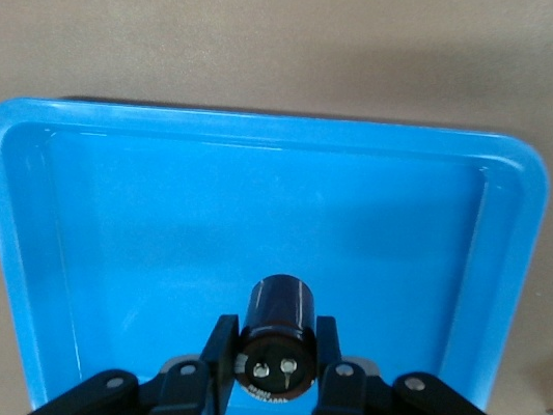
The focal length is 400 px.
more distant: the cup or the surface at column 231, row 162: Not in view.
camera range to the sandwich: Not in view.
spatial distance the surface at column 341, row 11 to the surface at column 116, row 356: 302 mm.
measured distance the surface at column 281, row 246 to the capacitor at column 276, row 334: 141 mm.
